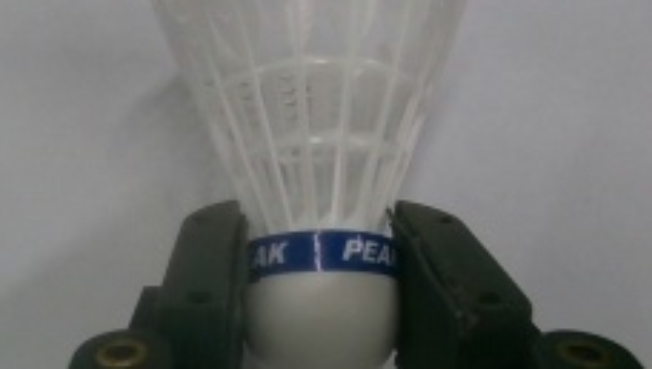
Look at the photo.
<question>distance camera point 190,270
Measure in centimeters.</question>
<answer>7.9</answer>
<question>Distance of point 233,130 relative to point 630,313, in centimeters?</question>
<answer>11.3</answer>
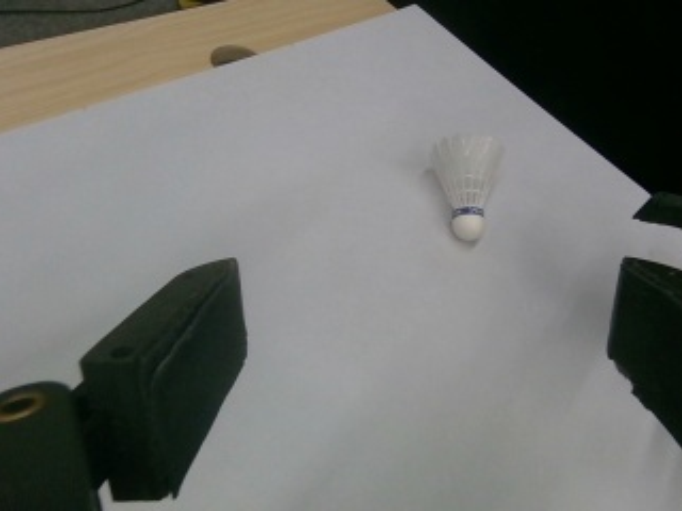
<question>distance camera point 327,443
Measure in centimeters.</question>
<answer>26.8</answer>
<question>Distance of point 591,401 relative to point 595,301, in centimeters?</question>
<answer>9.2</answer>
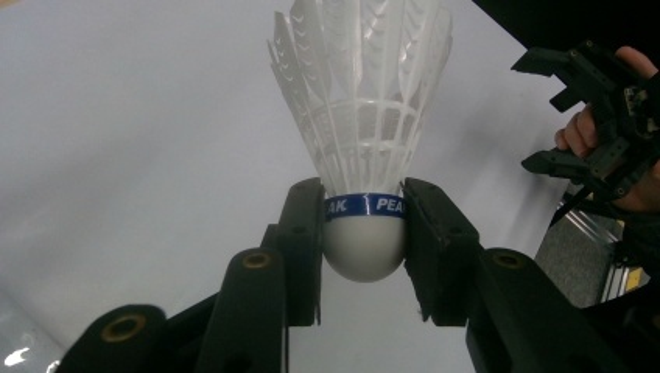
<question>distance camera point 293,305
Measure in centimeters.</question>
<answer>7.6</answer>
<question>Distance of point 21,352 relative to point 603,261, in centimeters?</question>
<answer>171.6</answer>
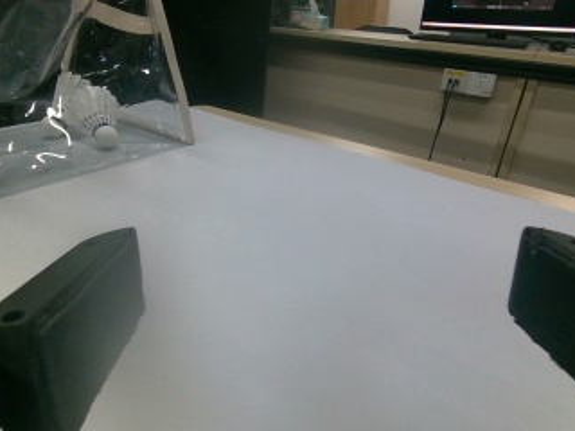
<question>distance camera point 272,390
Measure in centimeters.</question>
<answer>18.2</answer>
<question>Distance of point 212,169 relative to point 336,266, in centimeters?</question>
<answer>20.3</answer>
